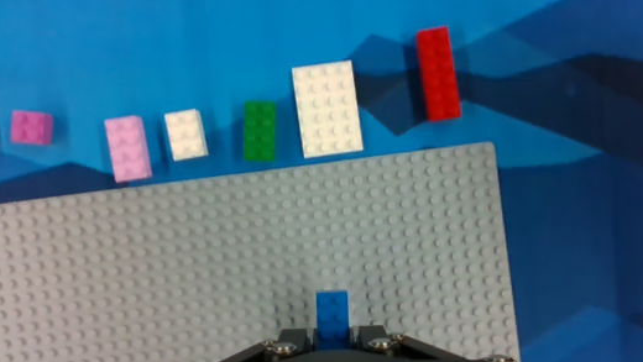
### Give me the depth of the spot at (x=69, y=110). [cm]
26.9 cm

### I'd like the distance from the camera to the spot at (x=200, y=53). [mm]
266 mm

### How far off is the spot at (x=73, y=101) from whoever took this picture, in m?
0.269 m

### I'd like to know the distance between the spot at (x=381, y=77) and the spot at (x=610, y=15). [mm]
110 mm

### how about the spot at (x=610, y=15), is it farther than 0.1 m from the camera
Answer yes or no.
yes

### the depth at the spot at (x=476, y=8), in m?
0.261 m

